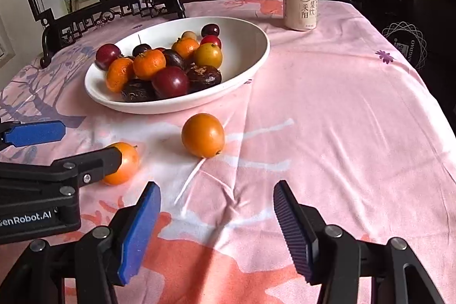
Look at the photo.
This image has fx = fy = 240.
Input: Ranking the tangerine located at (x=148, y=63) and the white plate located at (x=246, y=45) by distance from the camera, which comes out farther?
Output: The more distant is the white plate.
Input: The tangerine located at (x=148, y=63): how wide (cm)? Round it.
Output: That'd be about 4 cm.
